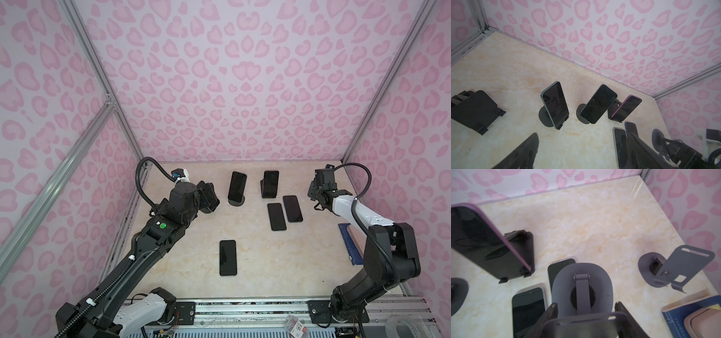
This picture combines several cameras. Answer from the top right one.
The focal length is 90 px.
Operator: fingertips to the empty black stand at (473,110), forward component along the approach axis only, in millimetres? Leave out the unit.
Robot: 117
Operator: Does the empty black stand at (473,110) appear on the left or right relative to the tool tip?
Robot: left
